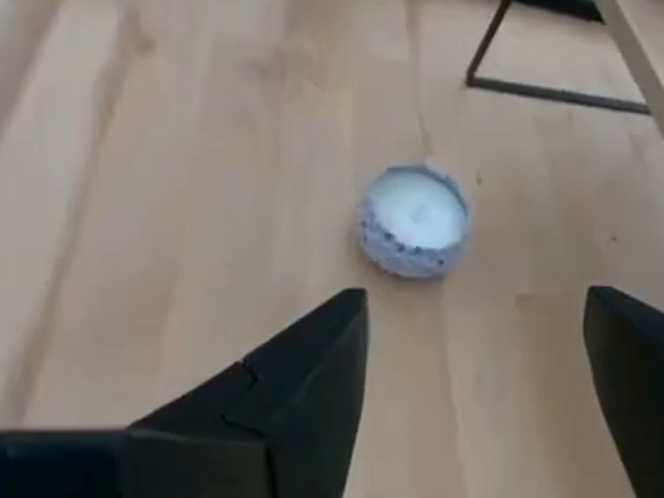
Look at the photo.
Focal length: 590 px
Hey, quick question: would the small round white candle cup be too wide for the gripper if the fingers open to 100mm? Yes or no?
no
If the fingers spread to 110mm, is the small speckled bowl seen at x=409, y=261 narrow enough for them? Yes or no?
yes
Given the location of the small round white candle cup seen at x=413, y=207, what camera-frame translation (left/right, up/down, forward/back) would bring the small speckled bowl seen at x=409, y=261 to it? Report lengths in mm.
right: 2, up: 29, forward: 10
